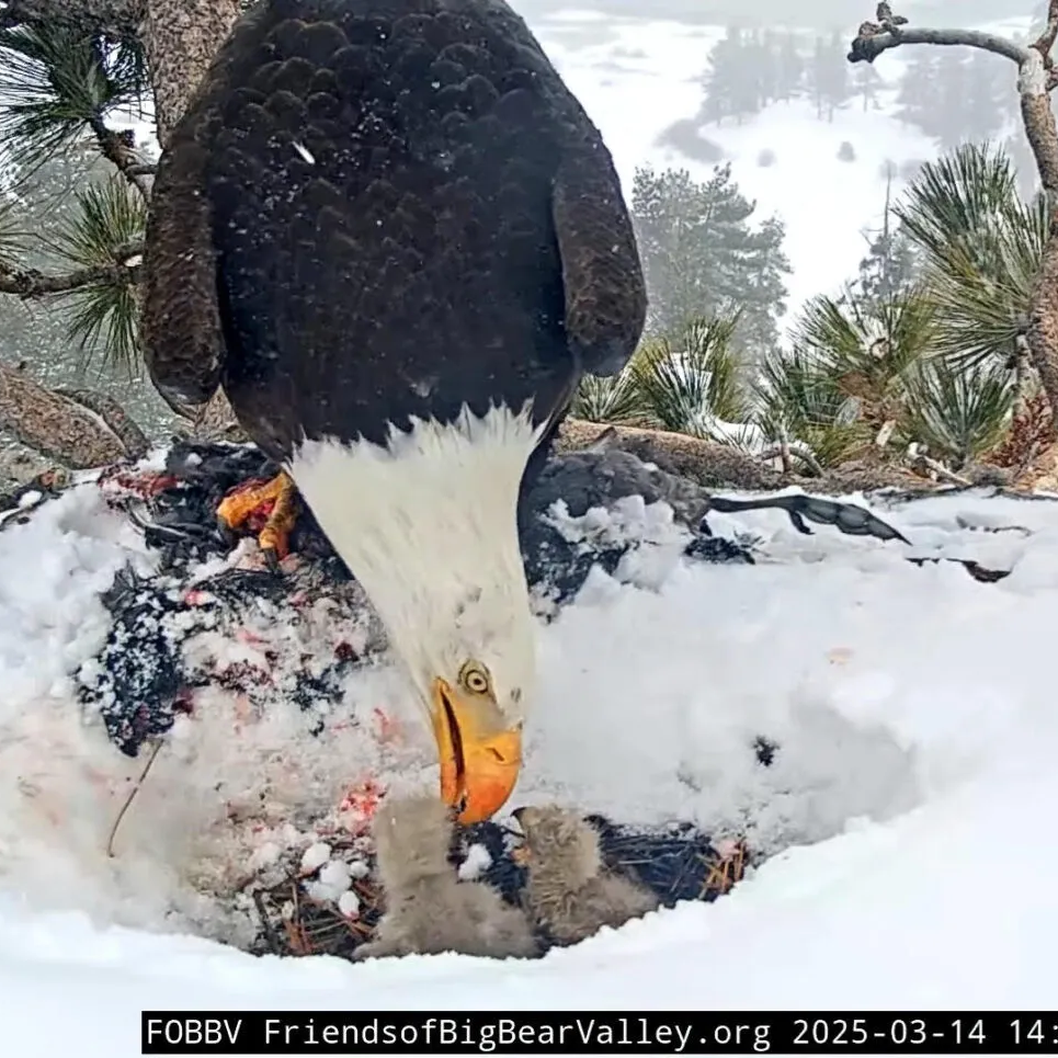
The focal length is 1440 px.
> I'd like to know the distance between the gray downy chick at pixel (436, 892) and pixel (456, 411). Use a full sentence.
From the gray downy chick at pixel (436, 892) to pixel (456, 411) it is 33.5 centimeters.
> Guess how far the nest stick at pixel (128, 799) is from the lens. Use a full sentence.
In camera coordinates, the nest stick at pixel (128, 799) has a depth of 98.1 centimeters.
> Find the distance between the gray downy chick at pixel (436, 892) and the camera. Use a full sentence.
The gray downy chick at pixel (436, 892) appears at a camera distance of 100.2 centimeters.
